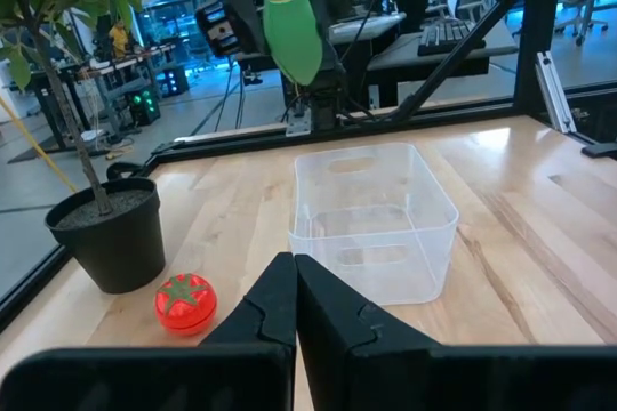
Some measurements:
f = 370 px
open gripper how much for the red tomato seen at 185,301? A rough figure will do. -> Around 5 cm, I'd say.
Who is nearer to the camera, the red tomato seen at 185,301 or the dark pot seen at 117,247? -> Looks like the red tomato.
